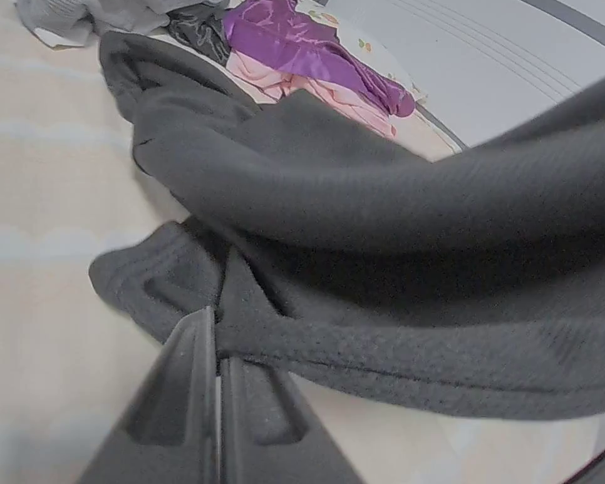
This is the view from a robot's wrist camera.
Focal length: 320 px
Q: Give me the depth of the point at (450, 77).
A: 802 millimeters
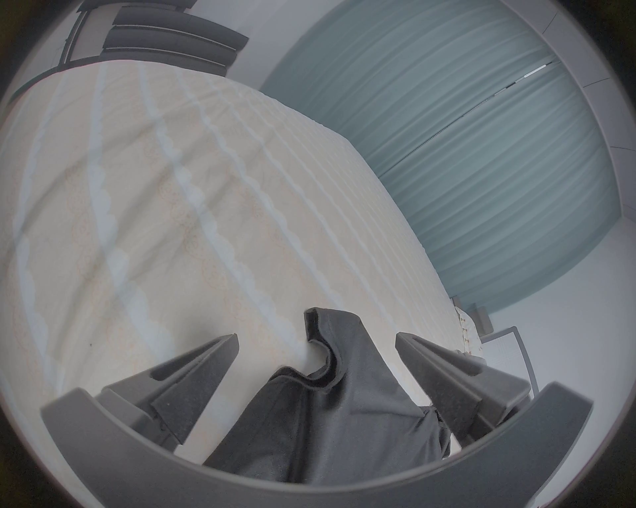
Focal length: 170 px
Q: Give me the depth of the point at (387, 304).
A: 279 millimeters
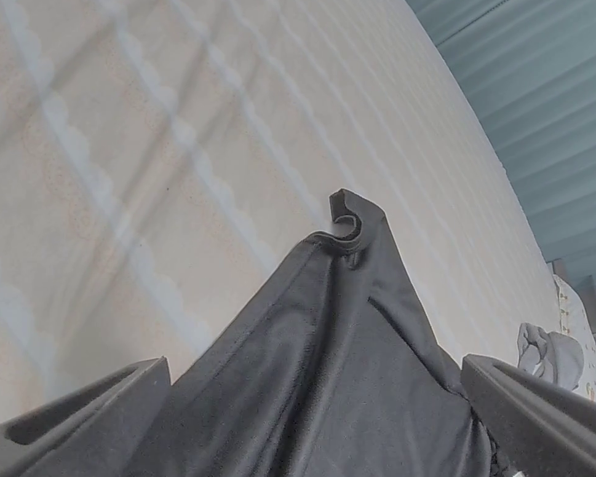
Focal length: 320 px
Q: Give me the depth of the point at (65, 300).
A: 144 millimeters
